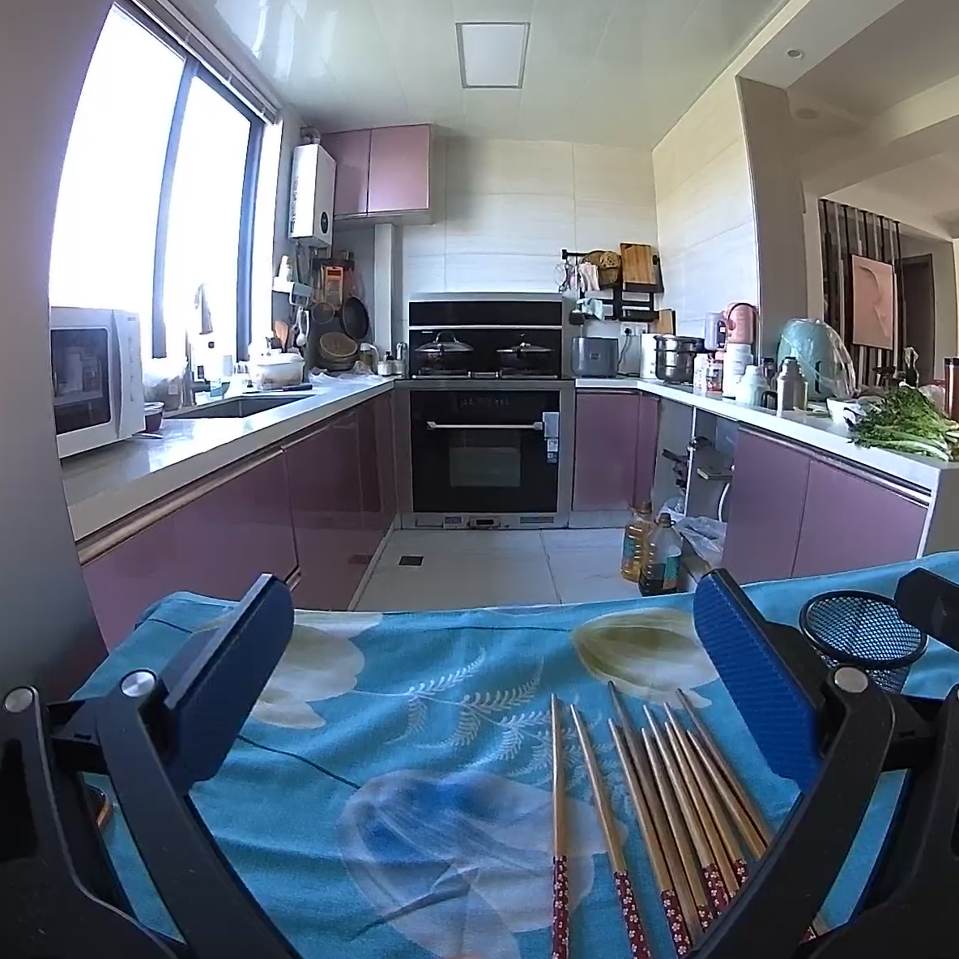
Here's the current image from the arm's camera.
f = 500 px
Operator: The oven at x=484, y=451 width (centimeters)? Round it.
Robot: 90 centimeters.
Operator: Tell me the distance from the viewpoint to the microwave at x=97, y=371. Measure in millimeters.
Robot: 664 millimeters.
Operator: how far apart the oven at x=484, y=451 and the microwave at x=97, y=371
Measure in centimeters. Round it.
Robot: 201 centimeters.
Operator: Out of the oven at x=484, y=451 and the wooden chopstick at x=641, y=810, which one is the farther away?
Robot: The oven.
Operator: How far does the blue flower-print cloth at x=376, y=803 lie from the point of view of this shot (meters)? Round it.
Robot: 0.22 meters.
